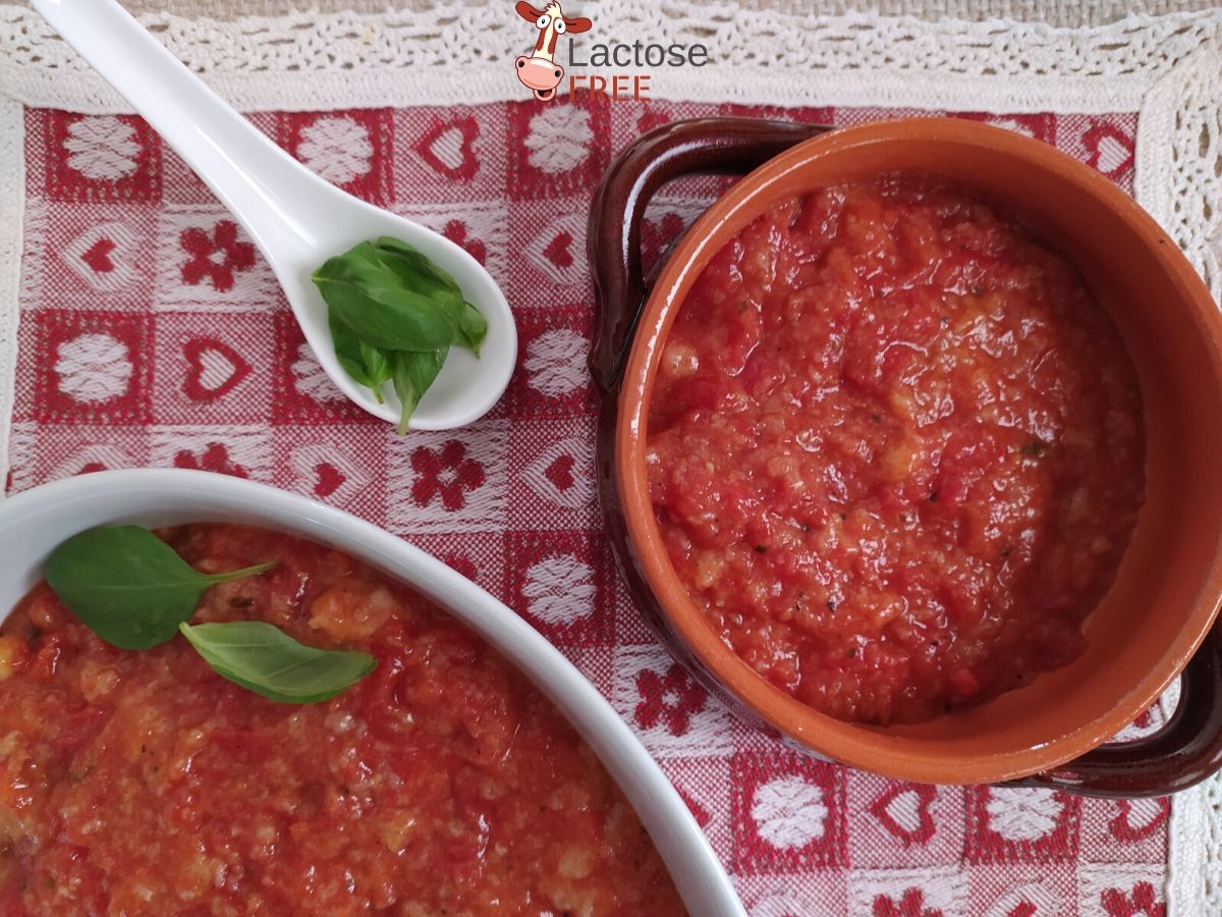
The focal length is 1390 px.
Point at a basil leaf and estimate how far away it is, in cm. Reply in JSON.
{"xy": [129, 585], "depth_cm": 29.3}
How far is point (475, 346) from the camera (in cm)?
31.7
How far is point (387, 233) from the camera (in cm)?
32.1
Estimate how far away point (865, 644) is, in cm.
28.5
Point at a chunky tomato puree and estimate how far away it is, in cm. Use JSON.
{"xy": [893, 451], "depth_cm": 27.7}
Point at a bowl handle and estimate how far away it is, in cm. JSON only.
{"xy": [634, 198], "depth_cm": 28.5}
